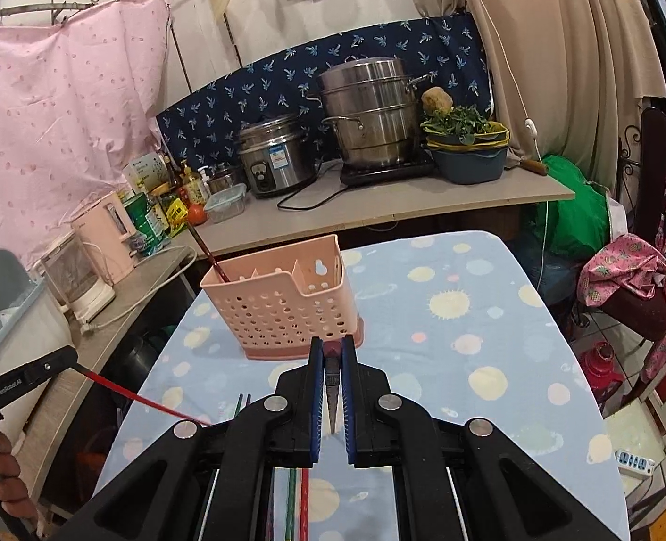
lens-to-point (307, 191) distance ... 92 centimetres.
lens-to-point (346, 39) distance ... 84 centimetres.
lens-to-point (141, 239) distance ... 82 centimetres.
